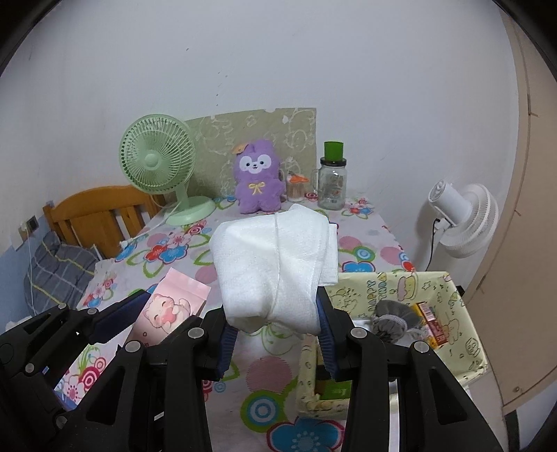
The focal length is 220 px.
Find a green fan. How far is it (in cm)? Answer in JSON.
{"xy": [157, 150], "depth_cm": 41.5}
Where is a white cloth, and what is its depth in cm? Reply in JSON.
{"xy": [271, 261], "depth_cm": 10.2}
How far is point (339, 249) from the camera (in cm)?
44.5
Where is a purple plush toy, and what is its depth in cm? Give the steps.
Position in the image: (260, 188)
Endpoints: (234, 177), (278, 175)
Apparent size = √((278 - 234)² + (177 - 175)²) = 44 px
Actual size ≈ 12.4 cm
Depth = focal length × actual size / apparent size = 220 × 12.4 / 44 = 62.0 cm
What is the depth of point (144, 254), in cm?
46.4
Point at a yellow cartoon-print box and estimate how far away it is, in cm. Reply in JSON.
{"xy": [357, 294], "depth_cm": 24.7}
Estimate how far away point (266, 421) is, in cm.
18.0
